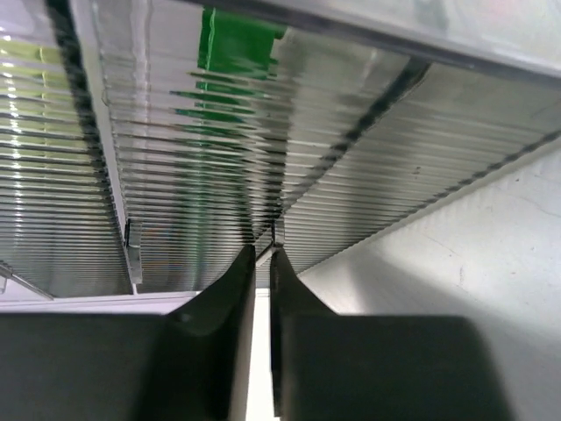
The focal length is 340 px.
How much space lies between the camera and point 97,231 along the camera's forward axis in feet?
0.428

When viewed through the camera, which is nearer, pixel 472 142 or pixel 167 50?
pixel 167 50

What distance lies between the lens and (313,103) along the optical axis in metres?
0.072

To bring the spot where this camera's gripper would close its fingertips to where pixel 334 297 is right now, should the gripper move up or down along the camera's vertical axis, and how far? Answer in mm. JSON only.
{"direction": "down", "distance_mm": 30}

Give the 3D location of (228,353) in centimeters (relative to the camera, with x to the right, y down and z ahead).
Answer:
(-1.0, 2.7, 6.6)

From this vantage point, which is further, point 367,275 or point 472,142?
point 367,275

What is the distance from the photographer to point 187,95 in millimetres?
68

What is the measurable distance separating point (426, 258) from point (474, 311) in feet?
0.086

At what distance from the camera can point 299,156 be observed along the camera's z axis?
9.1cm

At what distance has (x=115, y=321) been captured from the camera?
0.109 ft

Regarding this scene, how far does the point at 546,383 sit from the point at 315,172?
8.3 centimetres

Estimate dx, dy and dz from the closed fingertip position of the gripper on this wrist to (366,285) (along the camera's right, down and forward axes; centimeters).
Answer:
(4.8, 1.7, 1.6)

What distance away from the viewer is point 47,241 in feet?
0.449

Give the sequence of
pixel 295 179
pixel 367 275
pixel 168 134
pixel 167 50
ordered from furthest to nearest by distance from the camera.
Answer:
pixel 367 275 → pixel 295 179 → pixel 168 134 → pixel 167 50

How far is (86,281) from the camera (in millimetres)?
197

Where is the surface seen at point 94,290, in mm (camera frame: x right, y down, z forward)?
(-121, 49, 221)

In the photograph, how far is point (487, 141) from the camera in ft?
0.293

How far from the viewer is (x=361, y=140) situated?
3.39 inches

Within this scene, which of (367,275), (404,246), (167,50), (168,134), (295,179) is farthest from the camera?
(367,275)

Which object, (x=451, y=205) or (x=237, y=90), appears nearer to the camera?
(x=237, y=90)

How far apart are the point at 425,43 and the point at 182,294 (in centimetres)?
22.1

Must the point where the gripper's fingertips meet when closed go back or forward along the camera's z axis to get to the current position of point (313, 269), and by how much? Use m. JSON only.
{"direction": "forward", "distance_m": 0.069}

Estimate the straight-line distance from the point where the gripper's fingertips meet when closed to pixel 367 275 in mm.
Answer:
52

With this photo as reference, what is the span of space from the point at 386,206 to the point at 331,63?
7.3 centimetres

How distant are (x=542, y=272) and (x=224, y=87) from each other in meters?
0.093

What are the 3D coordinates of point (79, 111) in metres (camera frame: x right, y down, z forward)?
(-0.042, -0.022, 0.071)

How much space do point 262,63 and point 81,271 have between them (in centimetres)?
16.5
